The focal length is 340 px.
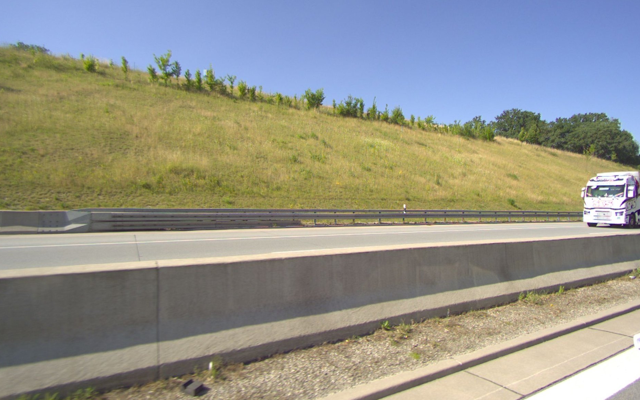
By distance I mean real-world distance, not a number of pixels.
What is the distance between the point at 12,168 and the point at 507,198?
1481 inches

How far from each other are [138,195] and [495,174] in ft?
133

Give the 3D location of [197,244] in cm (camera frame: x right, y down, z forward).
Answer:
(-335, 118, 926)

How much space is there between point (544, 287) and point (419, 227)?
12.0 meters

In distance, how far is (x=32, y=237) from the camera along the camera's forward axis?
10.3 m

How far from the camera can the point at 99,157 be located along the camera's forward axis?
19350 mm

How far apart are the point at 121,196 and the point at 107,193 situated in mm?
673

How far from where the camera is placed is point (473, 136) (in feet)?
224

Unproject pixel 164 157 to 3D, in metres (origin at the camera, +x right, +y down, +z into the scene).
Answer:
(-9.87, -2.58, 21.49)

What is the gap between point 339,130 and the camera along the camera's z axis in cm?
4186

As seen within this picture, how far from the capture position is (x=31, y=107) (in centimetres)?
2258

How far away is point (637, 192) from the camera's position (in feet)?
80.1

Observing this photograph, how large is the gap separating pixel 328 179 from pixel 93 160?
49.0 feet

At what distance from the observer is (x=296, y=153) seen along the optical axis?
29.2m

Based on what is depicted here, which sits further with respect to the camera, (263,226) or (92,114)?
(92,114)

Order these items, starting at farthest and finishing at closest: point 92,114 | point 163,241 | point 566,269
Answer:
point 92,114 → point 163,241 → point 566,269

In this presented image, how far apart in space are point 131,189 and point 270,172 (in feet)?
29.4

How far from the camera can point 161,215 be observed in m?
14.6

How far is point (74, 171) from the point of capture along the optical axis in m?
17.5

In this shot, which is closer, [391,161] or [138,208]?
[138,208]

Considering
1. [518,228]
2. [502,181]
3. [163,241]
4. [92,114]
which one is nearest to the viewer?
[163,241]

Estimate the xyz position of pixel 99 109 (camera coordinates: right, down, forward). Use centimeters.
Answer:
(-1666, -658, 2575)

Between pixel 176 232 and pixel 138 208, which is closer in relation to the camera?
pixel 176 232
